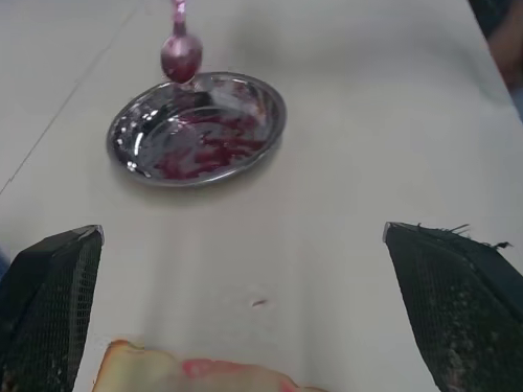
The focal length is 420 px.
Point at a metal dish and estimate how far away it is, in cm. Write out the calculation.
Pixel: (198, 134)
Opposite edges: (109, 152), (285, 108)
Span in pixels = √((285 - 109)² + (152 - 108)²) = 181 px
Real span ≈ 13.6 cm
Distance from the camera = focal length × real span / span in pixels = 420 × 13.6 / 181 = 31.6 cm
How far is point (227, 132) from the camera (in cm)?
33.1
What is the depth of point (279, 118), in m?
0.307
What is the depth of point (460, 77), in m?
0.343
